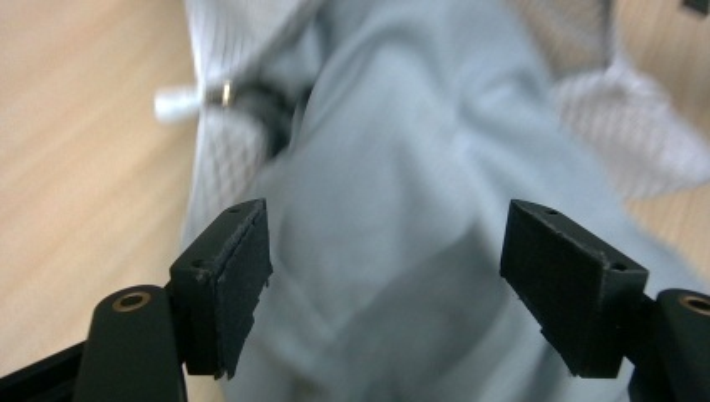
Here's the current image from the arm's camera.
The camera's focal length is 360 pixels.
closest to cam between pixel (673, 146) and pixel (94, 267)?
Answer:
Pixel (94, 267)
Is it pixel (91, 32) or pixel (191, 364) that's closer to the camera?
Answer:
Pixel (191, 364)
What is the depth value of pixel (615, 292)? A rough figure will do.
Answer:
About 0.07 meters
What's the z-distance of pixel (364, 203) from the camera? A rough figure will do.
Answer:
About 0.14 meters
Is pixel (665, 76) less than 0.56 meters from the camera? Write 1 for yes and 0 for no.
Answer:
1
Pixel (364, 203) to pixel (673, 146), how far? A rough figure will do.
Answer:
About 0.22 meters
